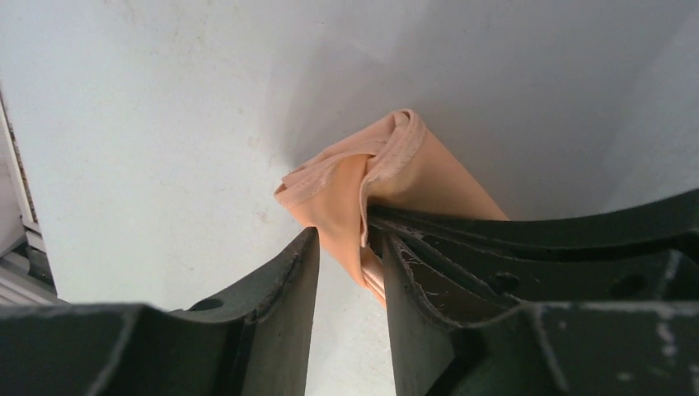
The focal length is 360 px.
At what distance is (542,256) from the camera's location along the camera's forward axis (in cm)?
10.5

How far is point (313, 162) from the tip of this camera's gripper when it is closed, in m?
0.039

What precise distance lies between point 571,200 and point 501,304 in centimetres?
8.0

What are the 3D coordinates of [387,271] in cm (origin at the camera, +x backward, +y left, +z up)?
(-13.1, -1.3, -2.7)

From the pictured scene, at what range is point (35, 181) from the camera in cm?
25.5

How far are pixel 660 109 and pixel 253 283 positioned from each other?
0.483 feet

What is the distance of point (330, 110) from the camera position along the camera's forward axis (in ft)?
0.519

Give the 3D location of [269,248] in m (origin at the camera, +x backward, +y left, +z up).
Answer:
(-0.221, 0.051, -0.031)

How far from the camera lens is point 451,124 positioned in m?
0.147

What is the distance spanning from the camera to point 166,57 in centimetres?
16.7

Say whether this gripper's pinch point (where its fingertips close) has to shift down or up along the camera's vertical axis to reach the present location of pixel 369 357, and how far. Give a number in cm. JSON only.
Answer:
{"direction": "down", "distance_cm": 9.8}

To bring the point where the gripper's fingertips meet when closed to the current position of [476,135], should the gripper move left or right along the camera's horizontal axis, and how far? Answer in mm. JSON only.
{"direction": "right", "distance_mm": 53}

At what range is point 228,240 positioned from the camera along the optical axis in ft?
0.749

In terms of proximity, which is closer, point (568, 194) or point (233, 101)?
point (568, 194)

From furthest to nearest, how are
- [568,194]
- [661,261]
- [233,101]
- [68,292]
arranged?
[68,292], [233,101], [568,194], [661,261]

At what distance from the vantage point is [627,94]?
12.3cm

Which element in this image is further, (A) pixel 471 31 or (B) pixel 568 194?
(B) pixel 568 194

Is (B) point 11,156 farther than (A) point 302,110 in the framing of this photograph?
Yes

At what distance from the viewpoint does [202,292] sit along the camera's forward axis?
27.2cm

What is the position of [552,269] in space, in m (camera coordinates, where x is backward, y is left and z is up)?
(-0.098, -0.056, -0.019)

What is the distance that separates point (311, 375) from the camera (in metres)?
0.298

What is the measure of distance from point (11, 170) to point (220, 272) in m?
0.191

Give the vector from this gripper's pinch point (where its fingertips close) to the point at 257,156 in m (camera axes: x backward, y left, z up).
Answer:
(-0.034, 0.047, 0.040)

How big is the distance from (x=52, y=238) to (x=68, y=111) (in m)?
0.148

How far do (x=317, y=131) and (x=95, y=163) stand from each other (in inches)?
6.27

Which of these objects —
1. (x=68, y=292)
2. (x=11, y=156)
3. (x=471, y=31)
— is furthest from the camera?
(x=68, y=292)
